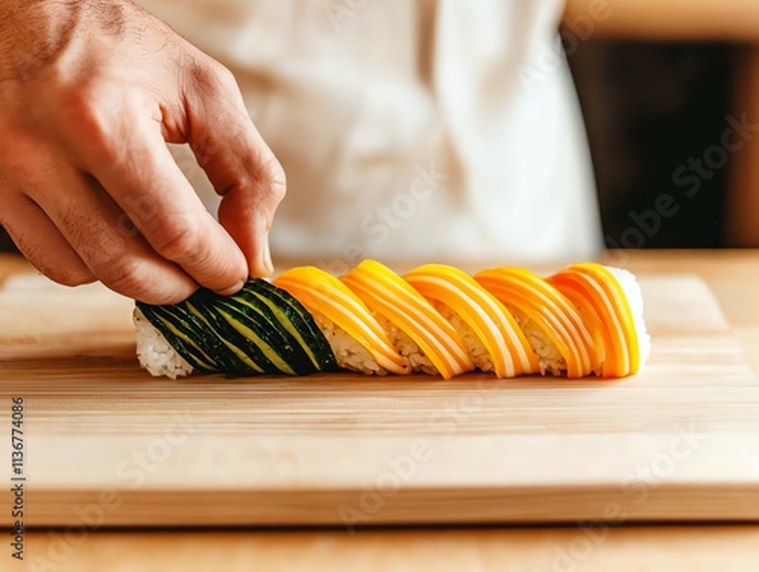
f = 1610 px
**Question:** Which of these two is further from the camera: the surface at 481,219, the surface at 195,90?
1) the surface at 195,90
2) the surface at 481,219
**Answer:** 2

**Question:** Tell me the distance from the camera to the yellow vegetable slice at 478,316.
1) 31.4 cm
2) 62.3 cm
3) 15.8 cm
4) 123.6 cm
**Answer:** 2

**Question:** What is the distance between the camera and the sushi roll at 403,323?
1) 42.6 cm
2) 62.6 cm
3) 29.0 cm
**Answer:** 2

**Question:** What's the straight distance from the yellow vegetable slice at 478,316 over to the sushi roll at 403,323 in centimetres?
**Answer:** 3.0 cm

**Question:** How much distance separates the camera from the surface at 229,170?
1) 36.0 cm
2) 60.2 cm
3) 167.9 cm
4) 100.5 cm
**Answer:** 2

**Question:** Please tell me the depth of the surface at 419,419 as seen from the camera.
1) 59.0 cm
2) 127.0 cm
**Answer:** 1

